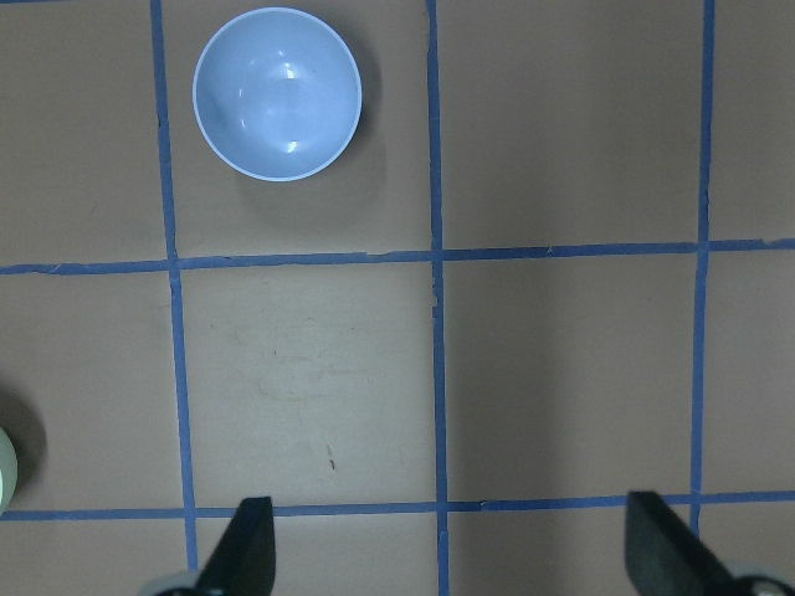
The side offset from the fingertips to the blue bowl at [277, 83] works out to 12.3cm left.
